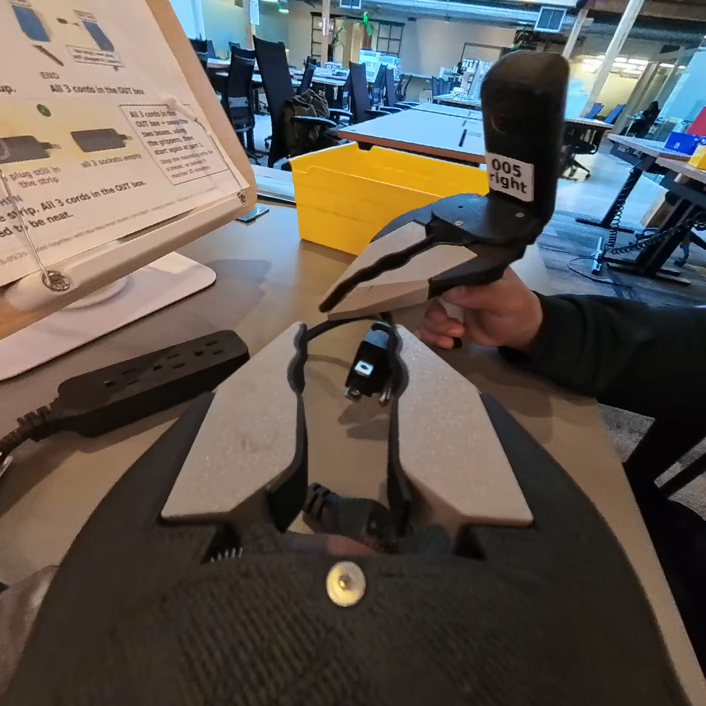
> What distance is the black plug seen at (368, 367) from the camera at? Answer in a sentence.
From the viewpoint of this photo, the black plug seen at (368, 367) is 16.0 cm away.
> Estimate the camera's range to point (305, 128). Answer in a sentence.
The camera sees point (305, 128) at a depth of 186.3 cm.
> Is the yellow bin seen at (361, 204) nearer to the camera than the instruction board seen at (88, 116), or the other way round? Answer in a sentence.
From the camera's viewpoint, the closer of the instruction board seen at (88, 116) and the yellow bin seen at (361, 204) is the instruction board.
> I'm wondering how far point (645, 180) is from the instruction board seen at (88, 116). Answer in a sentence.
distance from the instruction board seen at (88, 116) to point (645, 180) is roughly 663.4 cm
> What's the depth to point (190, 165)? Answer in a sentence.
In camera coordinates, point (190, 165) has a depth of 29.1 cm.
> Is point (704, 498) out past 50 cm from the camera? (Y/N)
Y.
